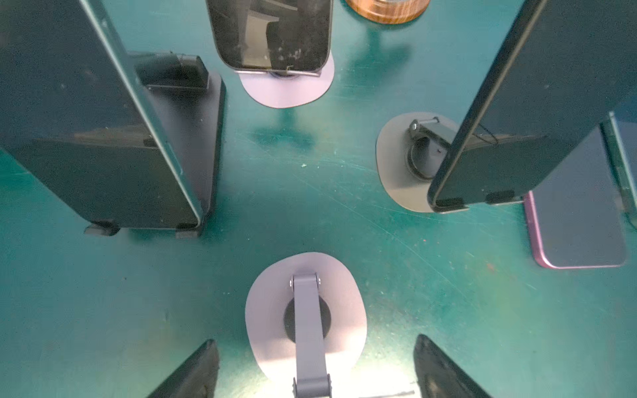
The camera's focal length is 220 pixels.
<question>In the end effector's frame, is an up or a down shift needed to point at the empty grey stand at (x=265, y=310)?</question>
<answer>It's down.</answer>
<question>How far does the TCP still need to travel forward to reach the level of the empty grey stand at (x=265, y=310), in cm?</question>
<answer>5.2 centimeters more.</answer>
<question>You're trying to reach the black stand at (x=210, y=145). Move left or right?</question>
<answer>I'm going with left.</answer>
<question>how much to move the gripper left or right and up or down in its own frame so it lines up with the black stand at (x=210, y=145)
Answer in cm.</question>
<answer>The gripper should go 7.7 centimeters to the left and 5.9 centimeters up.</answer>
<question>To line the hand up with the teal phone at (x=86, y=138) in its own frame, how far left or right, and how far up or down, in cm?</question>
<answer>The alignment correction needed for the teal phone at (x=86, y=138) in the gripper's frame is 9.4 centimeters to the left and 7.5 centimeters up.</answer>
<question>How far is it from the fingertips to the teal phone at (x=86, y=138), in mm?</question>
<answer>Roughly 126 millimeters.</answer>
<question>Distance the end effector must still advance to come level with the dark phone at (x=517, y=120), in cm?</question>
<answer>It's 3.7 centimeters.</answer>
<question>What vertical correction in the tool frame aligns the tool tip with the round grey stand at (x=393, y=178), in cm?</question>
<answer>It's 3.5 centimeters up in the gripper's frame.</answer>
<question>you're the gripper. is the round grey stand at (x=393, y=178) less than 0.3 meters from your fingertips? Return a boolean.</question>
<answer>true</answer>
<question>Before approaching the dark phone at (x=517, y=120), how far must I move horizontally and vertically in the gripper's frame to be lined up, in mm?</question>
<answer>The sideways and vertical offset from the gripper's axis to the dark phone at (x=517, y=120) is 85 millimeters to the right and 81 millimeters up.</answer>
